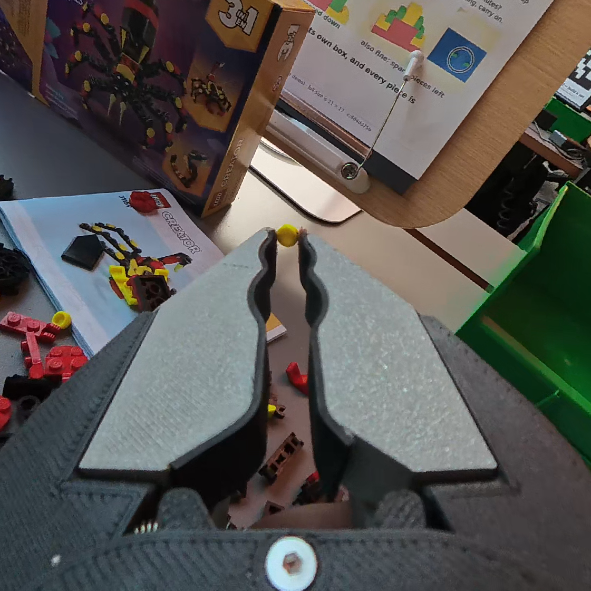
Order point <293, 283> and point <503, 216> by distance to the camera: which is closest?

Point <293, 283>

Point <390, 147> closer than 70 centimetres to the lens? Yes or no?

Yes

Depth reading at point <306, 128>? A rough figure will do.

28 centimetres

